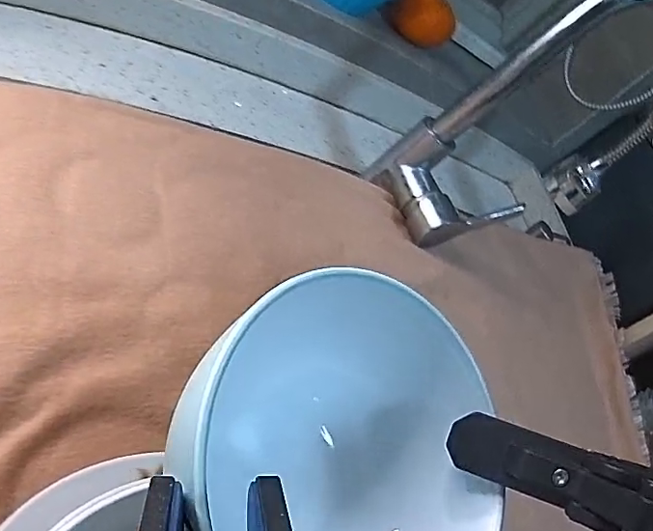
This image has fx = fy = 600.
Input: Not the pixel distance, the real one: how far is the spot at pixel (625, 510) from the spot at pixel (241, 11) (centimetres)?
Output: 46.3 cm
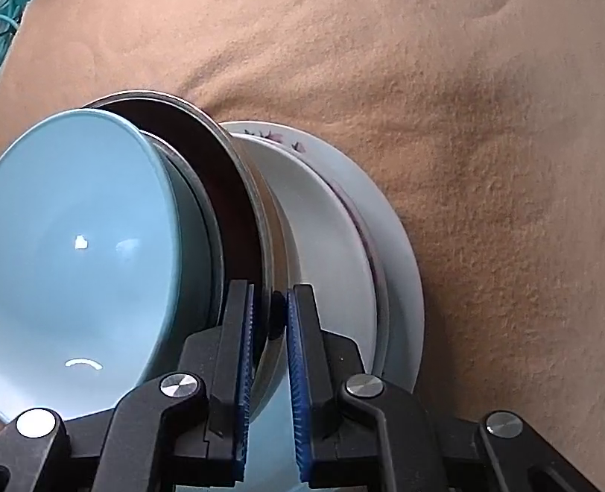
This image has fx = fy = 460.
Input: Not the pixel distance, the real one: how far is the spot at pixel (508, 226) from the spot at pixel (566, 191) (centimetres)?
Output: 3.4 cm
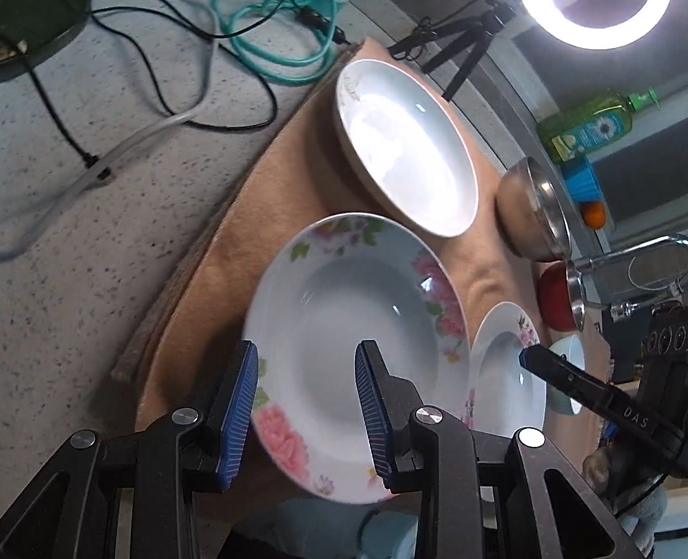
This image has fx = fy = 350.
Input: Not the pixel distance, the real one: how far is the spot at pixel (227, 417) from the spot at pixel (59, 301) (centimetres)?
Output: 14.3 cm
